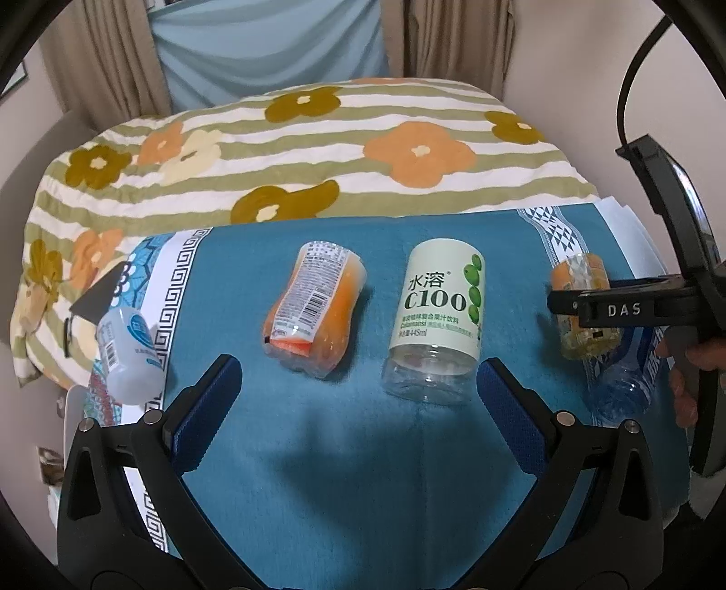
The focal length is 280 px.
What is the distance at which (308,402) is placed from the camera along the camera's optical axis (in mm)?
195

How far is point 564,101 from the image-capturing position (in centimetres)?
63.6

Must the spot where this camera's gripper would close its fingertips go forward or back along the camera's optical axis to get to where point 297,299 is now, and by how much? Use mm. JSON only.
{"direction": "forward", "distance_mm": 46}

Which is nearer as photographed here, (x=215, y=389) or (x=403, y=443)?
(x=215, y=389)

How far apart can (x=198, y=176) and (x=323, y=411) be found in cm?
73.6

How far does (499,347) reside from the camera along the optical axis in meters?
0.21

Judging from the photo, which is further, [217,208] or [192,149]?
[192,149]

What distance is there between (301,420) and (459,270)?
157 millimetres

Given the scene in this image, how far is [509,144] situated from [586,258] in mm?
627

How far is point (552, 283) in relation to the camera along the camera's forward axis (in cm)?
21.2

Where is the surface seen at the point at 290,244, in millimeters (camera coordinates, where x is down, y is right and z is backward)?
(-34, -71, -275)

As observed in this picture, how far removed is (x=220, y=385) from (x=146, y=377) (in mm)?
155

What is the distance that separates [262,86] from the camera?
1075 mm

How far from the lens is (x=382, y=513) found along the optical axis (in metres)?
0.15

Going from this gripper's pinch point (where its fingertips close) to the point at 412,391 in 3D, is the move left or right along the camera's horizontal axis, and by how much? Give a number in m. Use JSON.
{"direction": "right", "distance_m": 0.038}

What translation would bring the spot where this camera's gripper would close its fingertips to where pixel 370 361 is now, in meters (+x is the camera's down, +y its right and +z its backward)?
(0.030, 0.008, -0.079)

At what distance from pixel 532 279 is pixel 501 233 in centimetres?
6.2

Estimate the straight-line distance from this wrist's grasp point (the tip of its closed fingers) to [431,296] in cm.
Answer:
6.4

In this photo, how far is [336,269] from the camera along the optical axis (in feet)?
0.63

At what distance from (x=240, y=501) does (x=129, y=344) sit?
154 millimetres

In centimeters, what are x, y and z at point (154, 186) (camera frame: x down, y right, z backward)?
(-28.5, -63.9, -66.2)

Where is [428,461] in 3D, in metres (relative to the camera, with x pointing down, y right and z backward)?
(0.132, 0.049, -0.166)

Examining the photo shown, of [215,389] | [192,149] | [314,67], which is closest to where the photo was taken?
[215,389]

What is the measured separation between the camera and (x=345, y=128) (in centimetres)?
70.1

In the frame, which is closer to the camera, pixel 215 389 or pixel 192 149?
pixel 215 389

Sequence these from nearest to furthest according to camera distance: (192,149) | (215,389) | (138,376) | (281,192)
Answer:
(215,389)
(138,376)
(281,192)
(192,149)

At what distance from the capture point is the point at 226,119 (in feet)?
2.52
